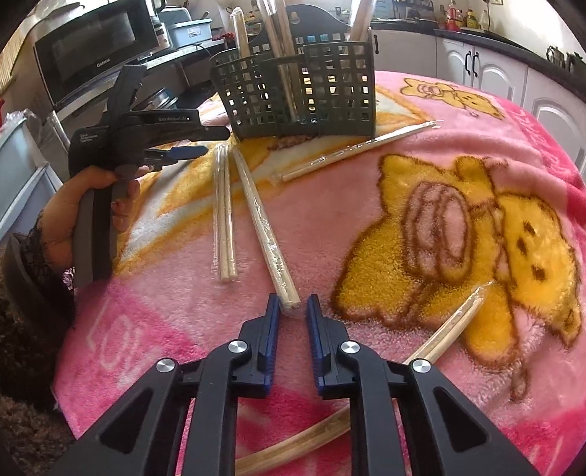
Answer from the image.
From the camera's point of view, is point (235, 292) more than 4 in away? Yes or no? yes
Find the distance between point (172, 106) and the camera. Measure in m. around 0.74 m
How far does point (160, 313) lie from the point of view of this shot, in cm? around 14 cm
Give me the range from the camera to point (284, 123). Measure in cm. around 25 cm
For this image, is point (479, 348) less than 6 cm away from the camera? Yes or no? no
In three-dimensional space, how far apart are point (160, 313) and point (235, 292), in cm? around 6 cm
